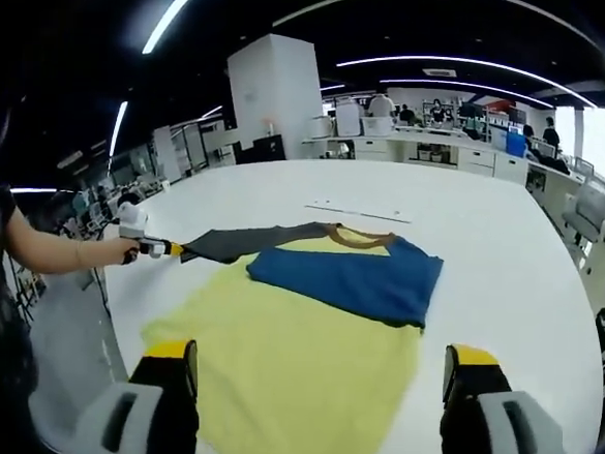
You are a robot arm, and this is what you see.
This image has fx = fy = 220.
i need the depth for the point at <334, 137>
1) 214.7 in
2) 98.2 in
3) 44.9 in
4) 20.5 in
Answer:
2) 98.2 in
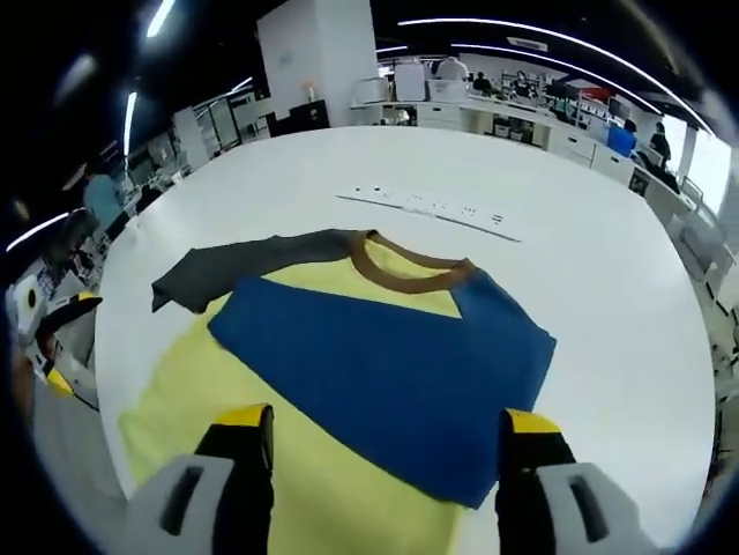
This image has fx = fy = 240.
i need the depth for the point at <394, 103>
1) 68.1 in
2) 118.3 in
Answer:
1) 68.1 in
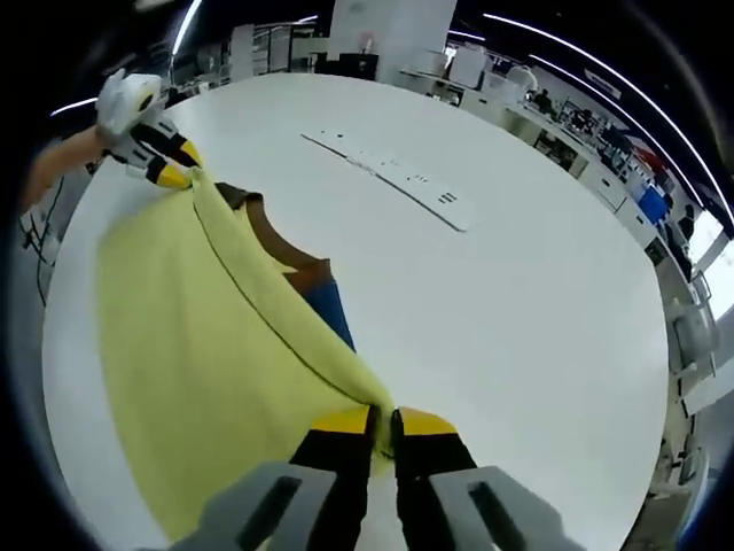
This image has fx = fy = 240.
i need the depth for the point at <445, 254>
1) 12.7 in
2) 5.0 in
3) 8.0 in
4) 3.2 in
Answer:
3) 8.0 in
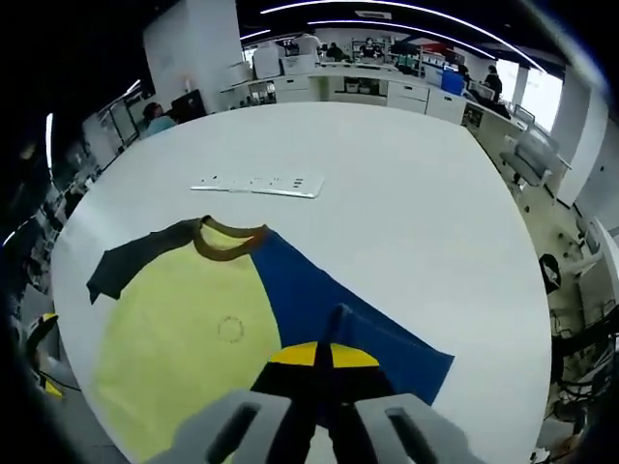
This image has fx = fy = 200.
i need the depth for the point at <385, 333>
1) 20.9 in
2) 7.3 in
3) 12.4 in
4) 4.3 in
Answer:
2) 7.3 in
